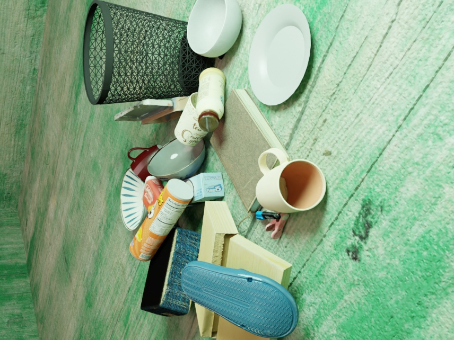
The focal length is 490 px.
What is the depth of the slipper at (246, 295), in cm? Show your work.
Edges: (183, 267), (297, 324)
Physical size across the view ≈ 21.3 cm
Size in the image = √((297 - 183)² + (324 - 267)²) = 127 px
Depth = focal length × physical size / size in the image = 490 × 21.3 / 127 = 82.2 cm
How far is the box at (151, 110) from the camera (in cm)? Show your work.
Edges: (116, 114), (183, 109)
Physical size across the view ≈ 16.3 cm
Size in the image = √((183 - 116)² + (114 - 109)²) = 67 px
Depth = focal length × physical size / size in the image = 490 × 16.3 / 67 = 119.2 cm
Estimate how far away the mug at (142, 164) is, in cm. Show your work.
Edges: (143, 147), (143, 180)
Physical size across the view ≈ 8.7 cm
Size in the image = 180 - 147 = 33 px
Depth = focal length × physical size / size in the image = 490 × 8.7 / 33 = 129.2 cm
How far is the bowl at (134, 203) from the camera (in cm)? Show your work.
Edges: (129, 168), (132, 230)
Physical size across the view ≈ 17.4 cm
Size in the image = √((132 - 129)² + (230 - 168)²) = 62 px
Depth = focal length × physical size / size in the image = 490 × 17.4 / 62 = 137.5 cm
